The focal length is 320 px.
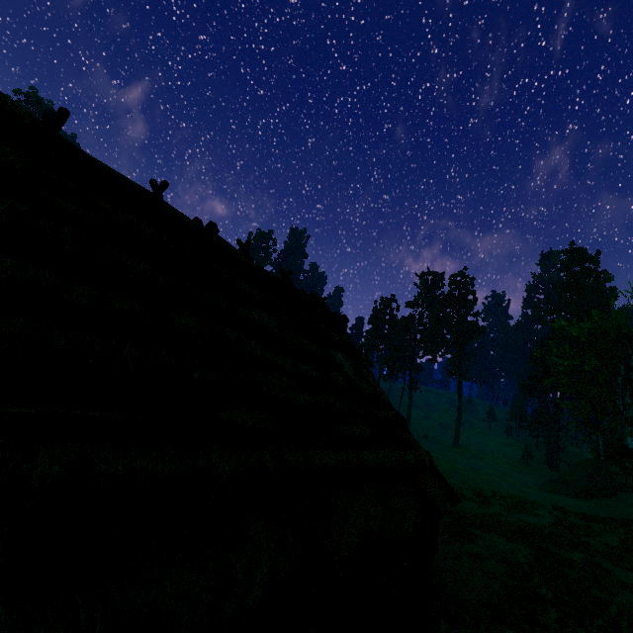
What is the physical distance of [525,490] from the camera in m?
35.0

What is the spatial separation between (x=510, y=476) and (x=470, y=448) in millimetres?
20928

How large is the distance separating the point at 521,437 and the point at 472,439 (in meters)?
15.5

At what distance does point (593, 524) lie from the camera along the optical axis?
24.1 m

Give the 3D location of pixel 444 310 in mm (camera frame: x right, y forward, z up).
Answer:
(26760, 66125, 1343)

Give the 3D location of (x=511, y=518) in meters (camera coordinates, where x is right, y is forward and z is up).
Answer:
(12.31, 19.94, -12.74)

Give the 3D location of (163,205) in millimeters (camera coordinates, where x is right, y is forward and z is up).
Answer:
(-2735, 5664, 1991)

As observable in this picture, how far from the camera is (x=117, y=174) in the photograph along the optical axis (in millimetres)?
5277

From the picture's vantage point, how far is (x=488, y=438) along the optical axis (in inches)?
2906

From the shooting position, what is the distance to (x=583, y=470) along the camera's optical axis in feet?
119

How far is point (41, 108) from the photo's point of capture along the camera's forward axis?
73.4 m

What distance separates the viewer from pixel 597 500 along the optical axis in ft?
108

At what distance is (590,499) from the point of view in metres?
33.4

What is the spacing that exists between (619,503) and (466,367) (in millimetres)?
32006

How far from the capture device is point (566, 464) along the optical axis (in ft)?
199
